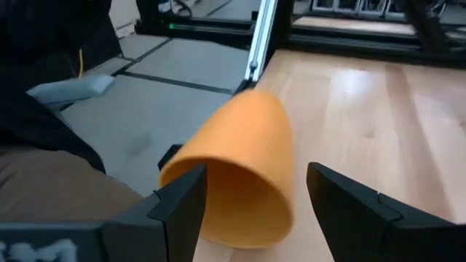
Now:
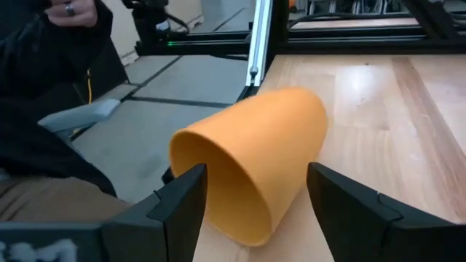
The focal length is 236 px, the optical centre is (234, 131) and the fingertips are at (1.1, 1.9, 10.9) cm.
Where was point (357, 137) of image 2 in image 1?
[344, 142]
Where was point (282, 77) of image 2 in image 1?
[280, 74]
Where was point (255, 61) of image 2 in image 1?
[255, 55]
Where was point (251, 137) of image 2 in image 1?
[251, 140]
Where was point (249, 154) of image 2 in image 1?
[248, 156]
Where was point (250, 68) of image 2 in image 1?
[250, 62]
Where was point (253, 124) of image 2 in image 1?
[253, 126]
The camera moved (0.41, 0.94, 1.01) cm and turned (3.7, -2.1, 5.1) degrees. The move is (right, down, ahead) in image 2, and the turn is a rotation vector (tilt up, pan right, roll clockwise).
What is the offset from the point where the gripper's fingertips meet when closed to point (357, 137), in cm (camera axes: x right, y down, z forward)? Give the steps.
Same point in image 1: (344, 142)
Lens distortion: small
Corrected for the turn = (344, 142) rotated by (-3.7, 2.1, -5.1) degrees = (356, 147)
Disparity in y = 147 - 137 = 10 px
Pixels from centre = 147 - 131 = 16 px
Depth = (focal length · move down - pixels from centre · move ahead) / disparity = (236 · 0.94 - 16 · 1.01) / 10 = (221.84 - 16.16) / 10 = 205.68 / 10 = 20.6 cm
Right of the camera = (x - centre x) · depth / focal length = (357 - 234) · 20.6 / 236 = 10.7 cm
Down from the camera = (y - centre y) · depth / focal length = (137 - 131) · 20.6 / 236 = 0.5 cm
From the fingertips = (right, down, depth) - fingertips = (10.7, 0.5, 20.6) - (1.1, 1.9, 10.9) = (9.6, -1.4, 9.7) cm
Between the fingers? no
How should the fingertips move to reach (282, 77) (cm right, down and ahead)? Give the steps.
Same point in image 1: (280, 74)
Lens distortion: small
Corrected for the turn = (280, 74) rotated by (-3.7, 2.1, -5.1) degrees = (284, 85)
Disparity in y = 85 - 77 = 8 px, too small to triangulate
Depth ≈ 31.8 cm
Right of the camera = (x - centre x) · depth / focal length = (282 - 234) · 31.8 / 236 = 6.5 cm
Down from the camera = (y - centre y) · depth / focal length = (77 - 131) · 31.8 / 236 = -7.3 cm
From the fingertips = (right, down, depth) - fingertips = (6.5, -7.3, 31.8) - (1.1, 1.9, 10.9) = (5.4, -9.2, 20.9) cm
Between the fingers? no
